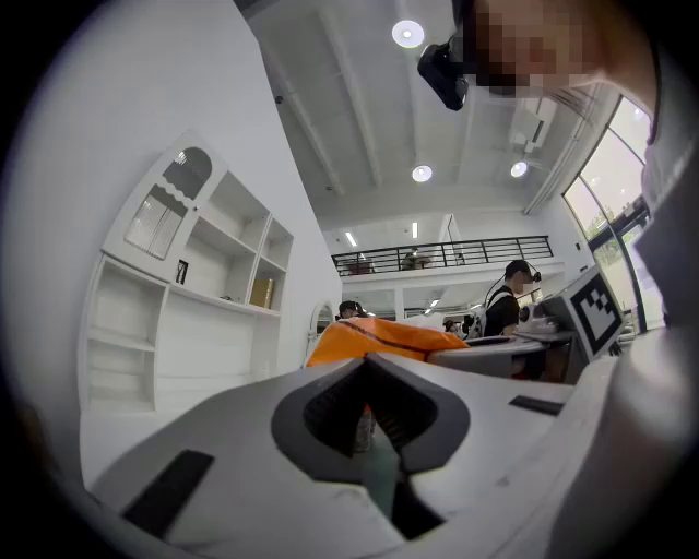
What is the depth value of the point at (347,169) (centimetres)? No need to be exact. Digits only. 458
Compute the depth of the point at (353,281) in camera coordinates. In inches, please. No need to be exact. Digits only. 182
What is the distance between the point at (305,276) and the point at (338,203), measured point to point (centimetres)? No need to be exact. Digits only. 463
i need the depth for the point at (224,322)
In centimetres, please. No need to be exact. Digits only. 81
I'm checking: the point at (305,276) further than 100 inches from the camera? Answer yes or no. no
